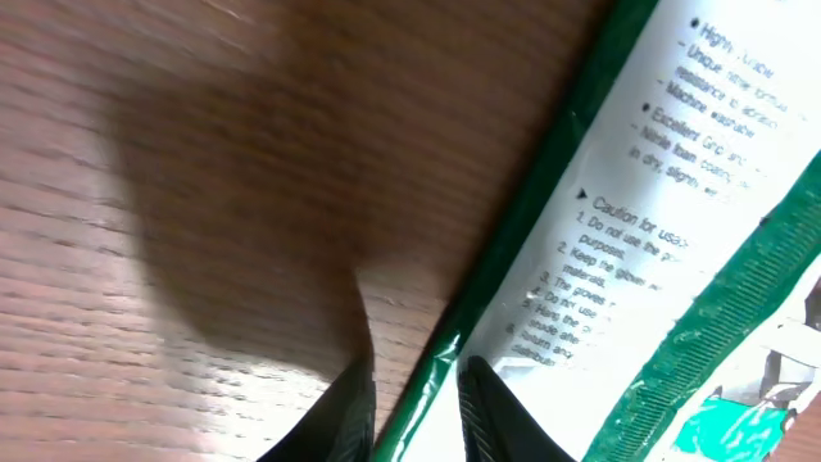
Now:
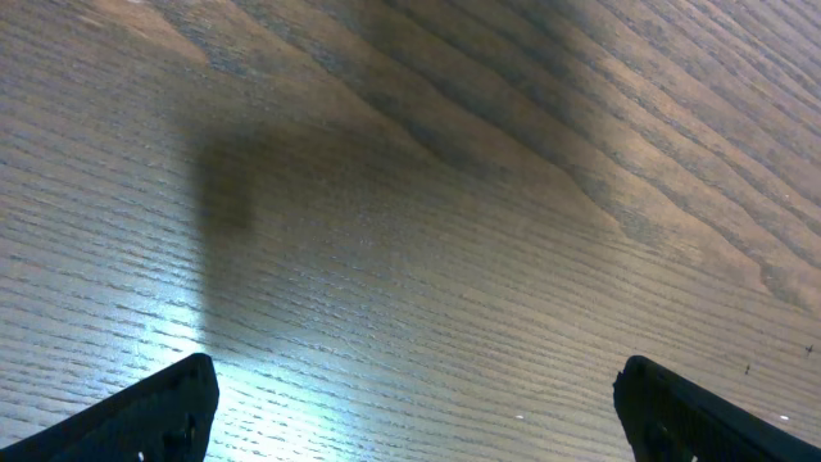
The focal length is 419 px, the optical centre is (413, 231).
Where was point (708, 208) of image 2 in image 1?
out of view
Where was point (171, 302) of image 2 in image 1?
[33, 151]
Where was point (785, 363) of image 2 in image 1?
out of view
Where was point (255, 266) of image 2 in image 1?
[203, 81]
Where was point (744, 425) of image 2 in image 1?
on the gripper
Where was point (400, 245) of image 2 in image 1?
[491, 54]
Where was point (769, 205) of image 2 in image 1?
out of view
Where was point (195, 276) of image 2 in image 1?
[75, 97]
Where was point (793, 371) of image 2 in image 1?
out of view
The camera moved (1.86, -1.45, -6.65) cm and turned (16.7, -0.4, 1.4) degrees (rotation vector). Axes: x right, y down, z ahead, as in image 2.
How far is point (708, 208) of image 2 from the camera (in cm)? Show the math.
Match in image 1: out of view, so can't triangulate
Estimated depth ≈ 17.8 cm
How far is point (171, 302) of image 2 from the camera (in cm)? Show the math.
Match in image 1: (33, 151)
Lens distortion: small
Corrected for the turn = (33, 151) rotated by (-16.7, 0.4, -1.4) degrees = (41, 283)
Parallax in x = 41 - 171 = -130 px
Pixels from centre = 41 - 413 = -372 px
Depth = (focal length × move right - pixels from centre × move ahead) / parallax = (419 × 1.86 - (-372) × (-6.65)) / (-130) = (779.34 - 2473.8) / (-130) = -1694.46 / (-130) = 13.0 cm
